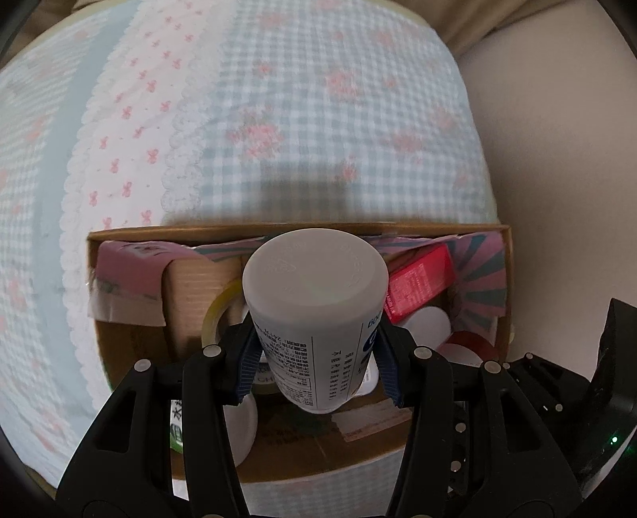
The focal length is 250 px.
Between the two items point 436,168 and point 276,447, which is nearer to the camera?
point 276,447

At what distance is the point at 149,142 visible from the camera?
190 millimetres

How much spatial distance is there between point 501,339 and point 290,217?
0.233 m

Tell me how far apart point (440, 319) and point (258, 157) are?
24.2cm

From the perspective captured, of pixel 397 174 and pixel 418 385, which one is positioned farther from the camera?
pixel 397 174

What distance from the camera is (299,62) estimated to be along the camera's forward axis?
0.761ft

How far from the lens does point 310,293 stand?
0.080m

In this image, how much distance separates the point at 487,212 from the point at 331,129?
24.4 centimetres

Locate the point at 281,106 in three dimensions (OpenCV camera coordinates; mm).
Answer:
(-36, -149, 224)

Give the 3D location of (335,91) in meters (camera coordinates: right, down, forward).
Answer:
(0.024, -0.182, 0.240)

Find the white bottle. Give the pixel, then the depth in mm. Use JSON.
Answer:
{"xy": [315, 303], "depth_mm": 77}

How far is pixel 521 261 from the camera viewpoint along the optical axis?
0.410 meters

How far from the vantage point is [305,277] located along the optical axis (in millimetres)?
86

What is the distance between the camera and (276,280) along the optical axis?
0.086m

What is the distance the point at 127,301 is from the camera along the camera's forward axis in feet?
0.389

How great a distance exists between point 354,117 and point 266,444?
0.334 meters

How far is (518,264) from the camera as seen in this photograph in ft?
1.360

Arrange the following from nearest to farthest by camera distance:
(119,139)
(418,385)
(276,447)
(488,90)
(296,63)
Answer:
(418,385) → (276,447) → (119,139) → (296,63) → (488,90)
